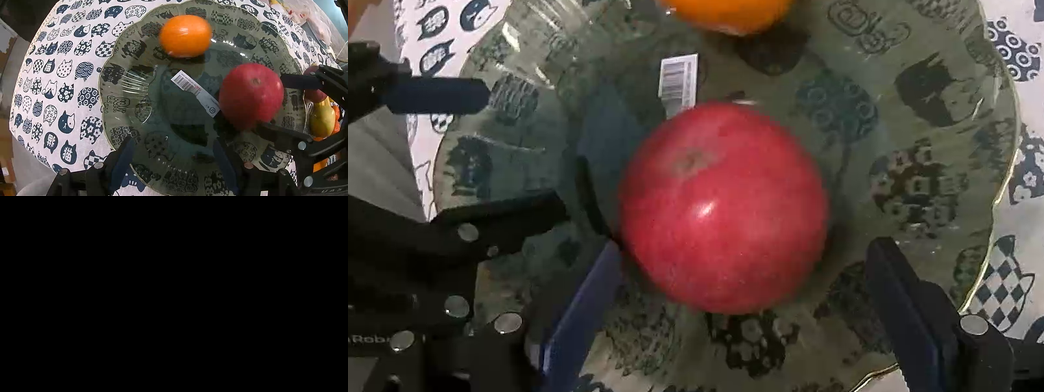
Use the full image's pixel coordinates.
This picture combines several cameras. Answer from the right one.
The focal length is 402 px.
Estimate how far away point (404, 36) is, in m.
0.241
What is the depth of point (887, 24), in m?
0.189
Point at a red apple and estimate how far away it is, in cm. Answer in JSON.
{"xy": [723, 206], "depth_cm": 10.7}
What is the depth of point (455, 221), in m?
0.099
